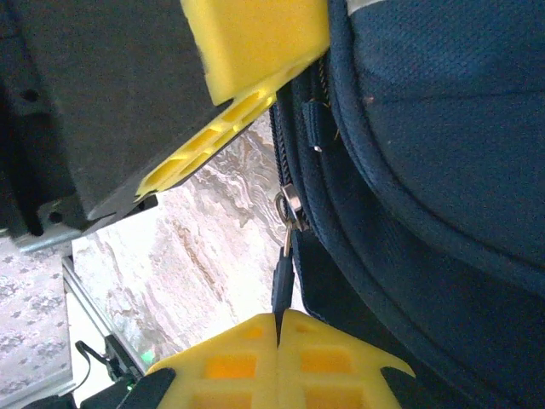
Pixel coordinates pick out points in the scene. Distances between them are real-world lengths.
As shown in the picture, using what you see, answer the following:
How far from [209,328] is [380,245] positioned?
24.9 cm

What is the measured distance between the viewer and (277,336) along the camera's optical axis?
0.077 m

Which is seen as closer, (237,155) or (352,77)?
(352,77)

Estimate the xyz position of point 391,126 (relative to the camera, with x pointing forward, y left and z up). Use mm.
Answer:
(70, -25, 16)

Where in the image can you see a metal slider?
[288,204]

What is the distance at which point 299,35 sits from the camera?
6.8 centimetres

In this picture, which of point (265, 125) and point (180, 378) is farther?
point (265, 125)

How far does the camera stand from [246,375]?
2.78 inches

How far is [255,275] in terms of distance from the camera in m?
0.237

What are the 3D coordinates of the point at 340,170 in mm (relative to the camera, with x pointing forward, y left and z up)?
(85, -17, 9)

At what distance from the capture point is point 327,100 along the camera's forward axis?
0.082 m

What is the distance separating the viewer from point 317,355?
0.235 ft

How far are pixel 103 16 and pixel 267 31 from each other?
0.028m

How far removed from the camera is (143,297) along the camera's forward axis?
0.386 m

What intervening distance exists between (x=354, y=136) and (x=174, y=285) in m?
0.293

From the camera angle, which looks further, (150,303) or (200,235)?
(150,303)

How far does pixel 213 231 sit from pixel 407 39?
218mm

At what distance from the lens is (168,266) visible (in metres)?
0.329
